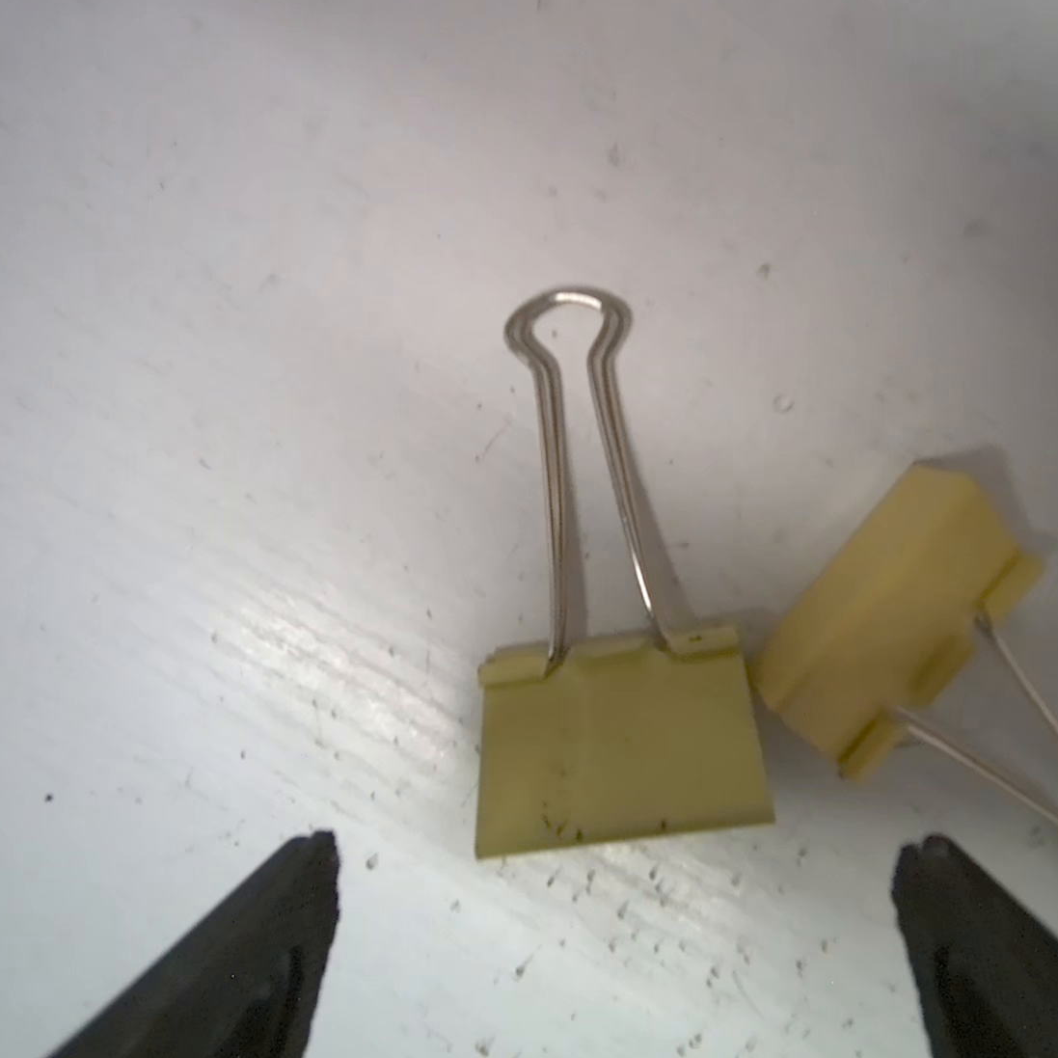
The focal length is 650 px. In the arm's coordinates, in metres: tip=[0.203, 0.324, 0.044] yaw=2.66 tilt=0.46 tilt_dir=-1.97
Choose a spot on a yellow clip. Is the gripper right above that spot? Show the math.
Yellow clip: at (619, 727)
Where the gripper would land: (619, 824)
Gap right in the picture ≈ -0.001 m
Gap up in the picture ≈ 0.012 m
Picture right, in the arm's axes = (cos(yaw), sin(yaw)) = (cos(2.66), sin(2.66)) = (-0.886, 0.463)
Picture up, in the arm's axes = (-sin(yaw), cos(yaw)) = (-0.463, -0.886)
Move = gap right * picture right + gap up * picture up = -0.001 * (-0.886, 0.463) + 0.012 * (-0.463, -0.886) = (-0.005, -0.011) m
Goal = tip + move = (0.203, 0.324) + (-0.005, -0.011) = (0.198, 0.313) m
Length of the move = sqrt((-0.005)^2 + (-0.011)^2) = 0.012 m
Lined up (within 0.02 m)? 0.012 < 0.02, so yes
